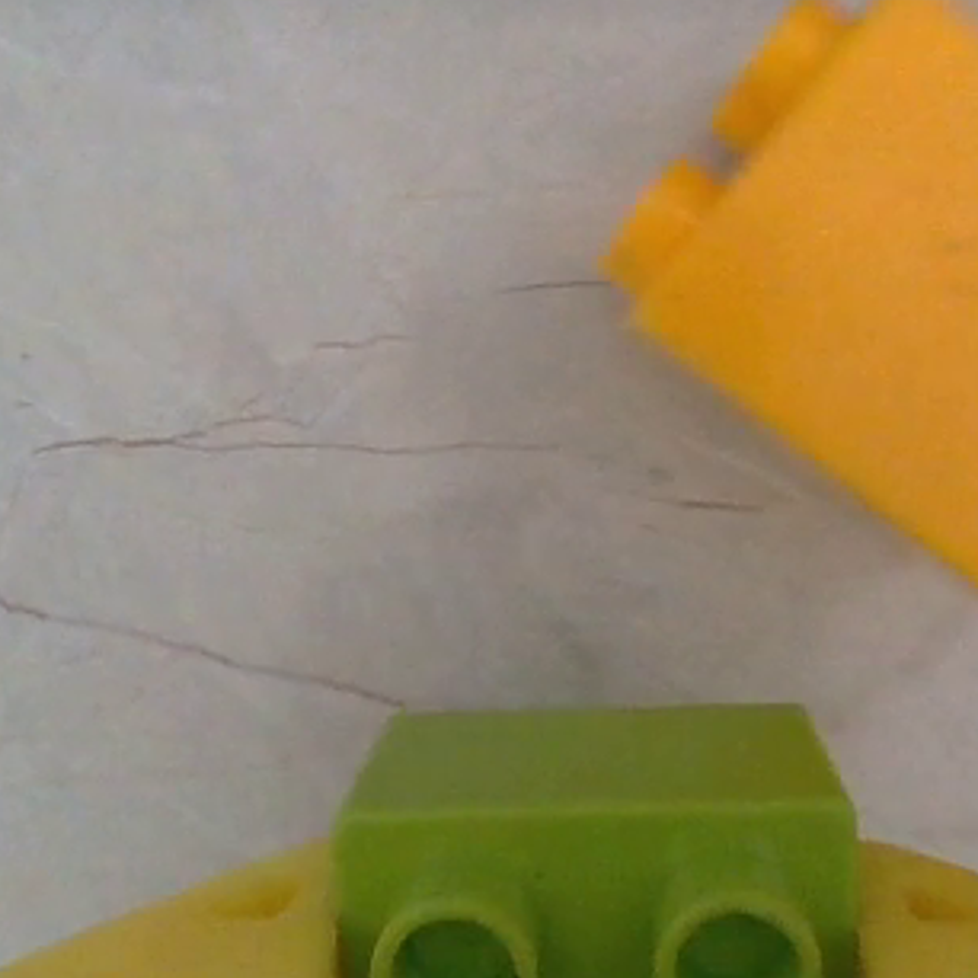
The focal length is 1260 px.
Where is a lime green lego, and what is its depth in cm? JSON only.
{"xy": [596, 835], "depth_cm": 7.4}
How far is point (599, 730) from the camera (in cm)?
9.2
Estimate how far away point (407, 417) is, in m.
0.12
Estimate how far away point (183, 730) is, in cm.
12.1
